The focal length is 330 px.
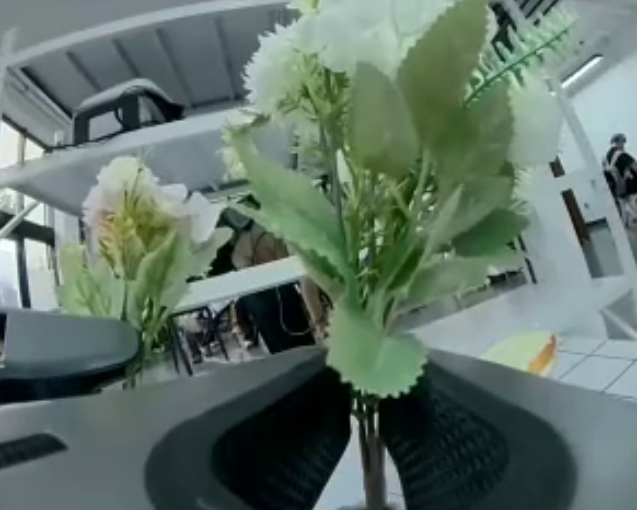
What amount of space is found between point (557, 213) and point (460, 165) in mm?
1710

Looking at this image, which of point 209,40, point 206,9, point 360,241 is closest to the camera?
point 360,241

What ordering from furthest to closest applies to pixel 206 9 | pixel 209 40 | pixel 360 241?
1. pixel 209 40
2. pixel 206 9
3. pixel 360 241

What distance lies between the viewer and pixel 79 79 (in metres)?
1.020

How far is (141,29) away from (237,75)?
475 millimetres

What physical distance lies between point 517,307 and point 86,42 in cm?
181.6

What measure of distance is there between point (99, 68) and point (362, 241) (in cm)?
138.9

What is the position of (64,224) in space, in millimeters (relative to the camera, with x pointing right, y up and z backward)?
(-4281, 332, -5004)

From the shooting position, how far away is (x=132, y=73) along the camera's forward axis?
1.083 meters

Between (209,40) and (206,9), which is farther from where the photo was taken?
(209,40)

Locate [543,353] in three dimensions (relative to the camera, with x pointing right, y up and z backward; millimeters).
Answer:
(260, -128, -342)

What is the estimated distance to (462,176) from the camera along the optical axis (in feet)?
0.300

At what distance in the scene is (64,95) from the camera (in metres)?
1.069

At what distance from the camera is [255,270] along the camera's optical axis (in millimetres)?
810

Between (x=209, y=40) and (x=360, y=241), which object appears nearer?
(x=360, y=241)

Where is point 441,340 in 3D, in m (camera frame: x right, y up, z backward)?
(0.435, -0.322, -1.162)

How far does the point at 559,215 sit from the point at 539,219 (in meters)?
0.130

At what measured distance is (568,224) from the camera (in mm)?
1372

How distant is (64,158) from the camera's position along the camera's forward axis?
77.3 centimetres

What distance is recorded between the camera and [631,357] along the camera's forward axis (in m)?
0.279

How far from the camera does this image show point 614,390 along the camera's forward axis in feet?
0.817

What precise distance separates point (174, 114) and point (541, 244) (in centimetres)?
165.6
